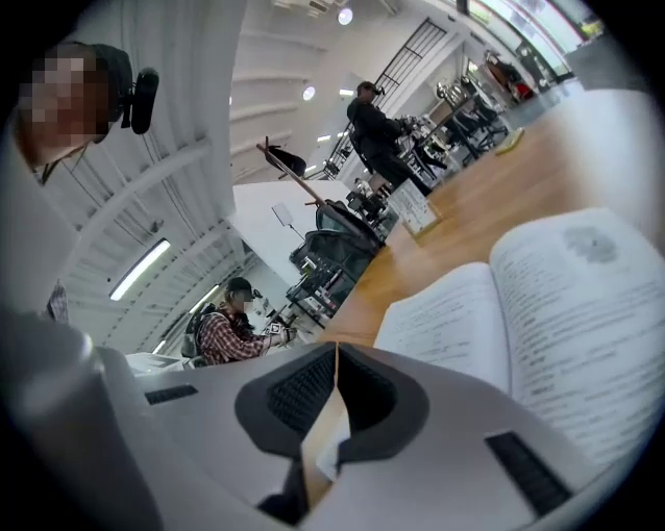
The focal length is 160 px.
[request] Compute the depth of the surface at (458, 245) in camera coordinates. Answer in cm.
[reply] About 24.2 centimeters
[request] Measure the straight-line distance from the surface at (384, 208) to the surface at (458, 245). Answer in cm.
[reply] About 401.2 centimeters
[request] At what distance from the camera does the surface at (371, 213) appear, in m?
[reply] About 3.694 meters
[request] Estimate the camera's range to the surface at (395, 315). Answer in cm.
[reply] About 25.1 centimeters
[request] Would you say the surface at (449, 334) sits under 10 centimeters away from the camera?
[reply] Nope
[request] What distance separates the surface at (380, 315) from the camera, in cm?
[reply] About 29.1 centimeters
